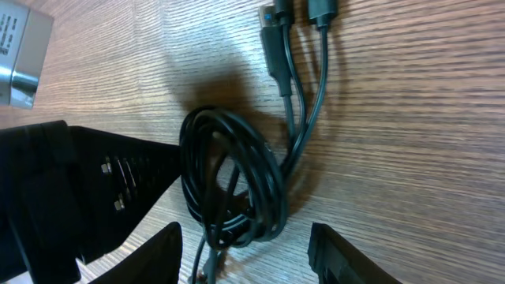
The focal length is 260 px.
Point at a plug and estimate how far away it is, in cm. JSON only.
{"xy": [323, 19], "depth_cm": 11.9}
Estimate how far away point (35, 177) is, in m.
0.095
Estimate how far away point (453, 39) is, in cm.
10.1
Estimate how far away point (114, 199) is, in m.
0.132
